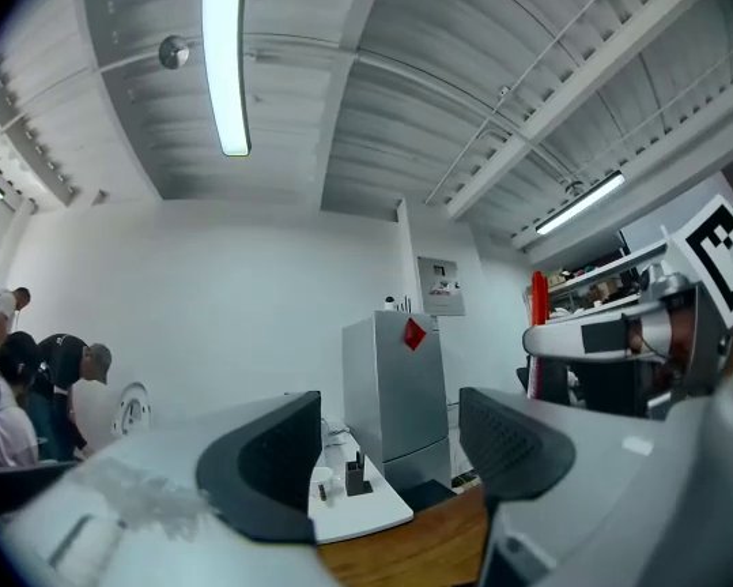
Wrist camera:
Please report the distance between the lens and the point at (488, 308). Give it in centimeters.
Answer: 189
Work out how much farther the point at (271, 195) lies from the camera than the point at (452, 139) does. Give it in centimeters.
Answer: 48
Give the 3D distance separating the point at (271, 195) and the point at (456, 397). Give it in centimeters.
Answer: 250
